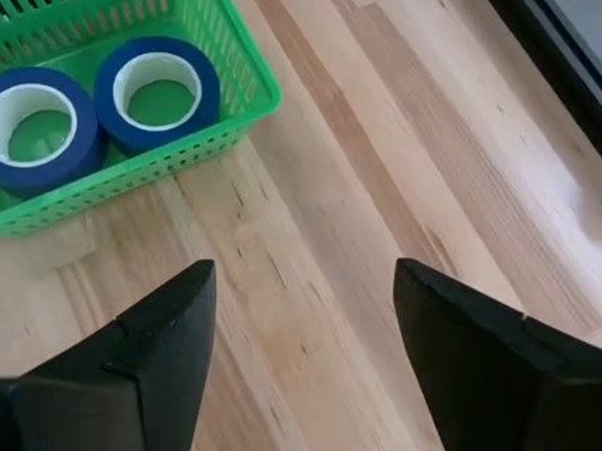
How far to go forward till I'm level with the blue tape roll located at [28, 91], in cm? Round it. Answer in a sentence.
For the fingertips to be even with the blue tape roll located at [28, 91], the arm must advance 13cm.
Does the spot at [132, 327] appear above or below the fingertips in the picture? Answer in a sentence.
In the picture, the spot at [132, 327] is below the fingertips.
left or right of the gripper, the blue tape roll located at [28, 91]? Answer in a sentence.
Relative to my fingers, the blue tape roll located at [28, 91] is on my left.
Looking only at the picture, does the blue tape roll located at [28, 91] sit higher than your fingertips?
Yes.
